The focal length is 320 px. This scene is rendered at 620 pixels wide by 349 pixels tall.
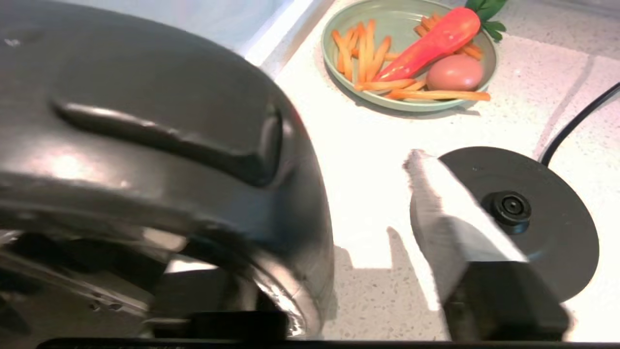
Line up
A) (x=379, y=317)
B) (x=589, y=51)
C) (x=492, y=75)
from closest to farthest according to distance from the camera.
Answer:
(x=379, y=317) < (x=492, y=75) < (x=589, y=51)

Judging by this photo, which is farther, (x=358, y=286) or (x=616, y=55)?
(x=616, y=55)

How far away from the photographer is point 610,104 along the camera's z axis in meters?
0.343

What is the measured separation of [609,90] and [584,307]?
0.206 meters

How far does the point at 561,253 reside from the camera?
23.7 centimetres

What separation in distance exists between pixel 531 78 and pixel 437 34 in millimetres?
130

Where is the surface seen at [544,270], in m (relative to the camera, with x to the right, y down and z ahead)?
(0.174, 0.069, 0.231)

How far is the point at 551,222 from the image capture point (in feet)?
0.818

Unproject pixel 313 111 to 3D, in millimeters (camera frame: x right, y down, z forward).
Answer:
(2, -73, 337)

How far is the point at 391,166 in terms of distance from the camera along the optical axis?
30.0 cm

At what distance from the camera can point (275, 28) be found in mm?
346

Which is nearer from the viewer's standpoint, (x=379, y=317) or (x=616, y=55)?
(x=379, y=317)

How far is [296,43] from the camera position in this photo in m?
0.382

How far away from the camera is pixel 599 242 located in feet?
0.851

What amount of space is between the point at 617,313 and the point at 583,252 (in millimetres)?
47

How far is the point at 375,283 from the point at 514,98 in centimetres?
27.0

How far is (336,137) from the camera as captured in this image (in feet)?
1.045

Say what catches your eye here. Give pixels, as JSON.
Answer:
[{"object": "kettle", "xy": [146, 146]}]
